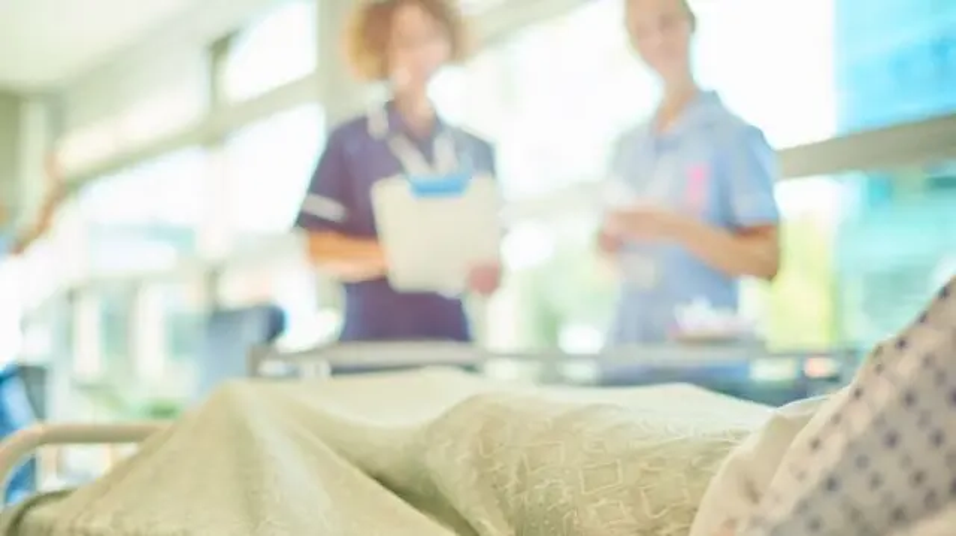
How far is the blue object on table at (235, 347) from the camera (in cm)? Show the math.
Edges: (277, 306), (199, 397)
Physical size: about 26.3 cm
Apparent size = sqrt((277 - 199)^2 + (397 - 306)^2) = 120 px
Focal length: about 1180 px
Distance = focal length * physical size / apparent size = 1180 * 26.3 / 120 = 258.6 cm
